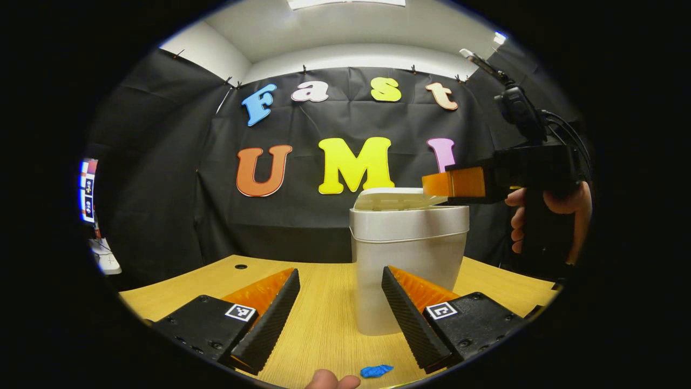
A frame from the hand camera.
For the log: distance between the wooden tabletop near x=324, y=323 and pixel x=245, y=294? Answer in millimetres. 277
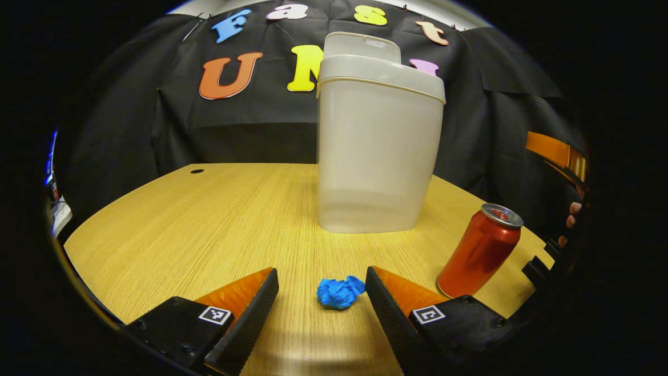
For the log: distance between the blue crumpled paper near x=339, y=291 and pixel x=433, y=195? Answer in millimetres. 418
